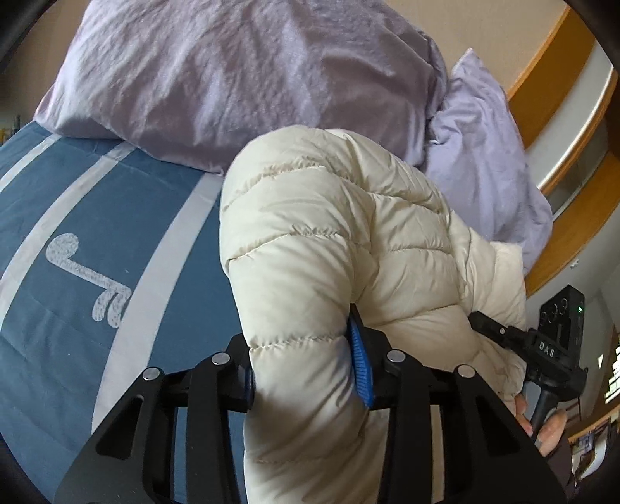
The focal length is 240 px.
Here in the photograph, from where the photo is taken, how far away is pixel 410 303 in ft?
0.442

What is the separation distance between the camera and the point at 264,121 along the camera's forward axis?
21.4 cm

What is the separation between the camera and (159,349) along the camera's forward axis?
0.126 m

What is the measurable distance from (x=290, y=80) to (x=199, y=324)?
0.236 m

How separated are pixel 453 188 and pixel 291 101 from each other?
0.269 m

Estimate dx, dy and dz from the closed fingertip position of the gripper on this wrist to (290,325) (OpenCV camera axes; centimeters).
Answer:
(-0.8, -0.6, -3.8)

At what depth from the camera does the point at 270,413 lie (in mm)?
75

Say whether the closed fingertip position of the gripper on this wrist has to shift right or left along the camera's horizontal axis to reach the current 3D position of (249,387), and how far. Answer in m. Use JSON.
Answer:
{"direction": "left", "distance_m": 0.021}

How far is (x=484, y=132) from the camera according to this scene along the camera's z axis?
0.285 m

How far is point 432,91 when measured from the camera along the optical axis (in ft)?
0.920

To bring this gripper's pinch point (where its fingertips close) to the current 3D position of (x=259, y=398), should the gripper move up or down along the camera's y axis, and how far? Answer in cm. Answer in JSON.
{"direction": "down", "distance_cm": 2.2}

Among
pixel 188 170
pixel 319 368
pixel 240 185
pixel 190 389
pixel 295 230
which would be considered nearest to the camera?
pixel 190 389

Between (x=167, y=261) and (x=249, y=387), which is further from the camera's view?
(x=167, y=261)

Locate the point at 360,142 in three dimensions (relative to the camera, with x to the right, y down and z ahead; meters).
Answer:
(0.038, -0.083, 0.164)

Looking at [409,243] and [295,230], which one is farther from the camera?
[409,243]

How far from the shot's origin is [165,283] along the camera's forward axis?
0.157m

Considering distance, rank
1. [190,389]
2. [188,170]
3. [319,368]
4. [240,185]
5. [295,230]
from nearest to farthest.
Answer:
[190,389] → [319,368] → [295,230] → [240,185] → [188,170]

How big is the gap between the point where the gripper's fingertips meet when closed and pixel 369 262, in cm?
4.5

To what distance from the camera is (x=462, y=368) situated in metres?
0.066

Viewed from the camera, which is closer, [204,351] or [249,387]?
[249,387]

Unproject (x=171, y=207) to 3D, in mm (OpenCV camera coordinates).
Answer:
(-133, -42, 200)

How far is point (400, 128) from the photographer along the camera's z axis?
28.6 cm

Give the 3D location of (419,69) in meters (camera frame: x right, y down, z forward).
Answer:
(0.156, -0.259, 0.239)

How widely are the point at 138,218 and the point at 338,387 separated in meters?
0.205

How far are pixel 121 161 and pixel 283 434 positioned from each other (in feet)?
0.960

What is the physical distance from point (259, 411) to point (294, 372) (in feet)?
0.071

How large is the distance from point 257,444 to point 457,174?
15.39 inches
